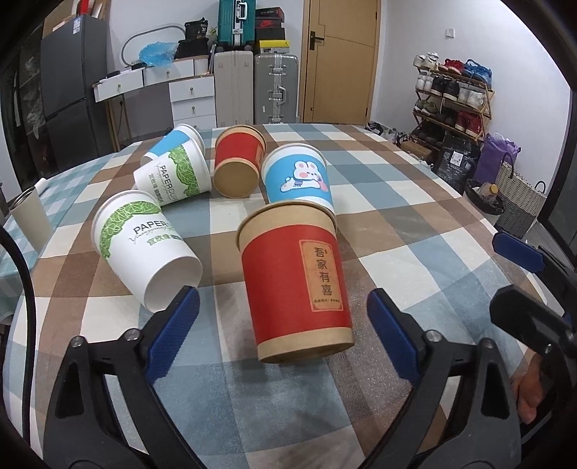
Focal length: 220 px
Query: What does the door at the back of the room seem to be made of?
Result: Wood
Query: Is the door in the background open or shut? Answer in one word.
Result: Shut
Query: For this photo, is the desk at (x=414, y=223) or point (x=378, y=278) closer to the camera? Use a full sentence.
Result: Looking at the desk at (x=414, y=223) and point (x=378, y=278), the camera sits closer to point (x=378, y=278).
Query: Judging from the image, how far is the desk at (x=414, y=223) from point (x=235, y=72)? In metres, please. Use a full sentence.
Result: In the real scene, the desk at (x=414, y=223) and point (x=235, y=72) are separated by 1.903 meters, point to point.
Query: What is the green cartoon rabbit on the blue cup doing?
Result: The cartoon rabbit on the blue cup is white, not green.
